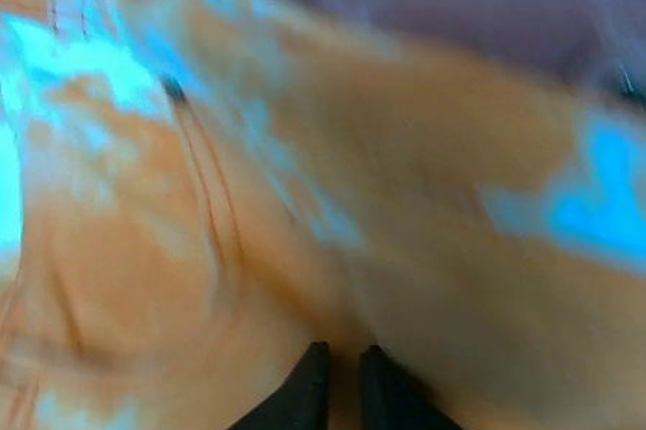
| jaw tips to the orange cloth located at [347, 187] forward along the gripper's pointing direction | 0.031 metres |
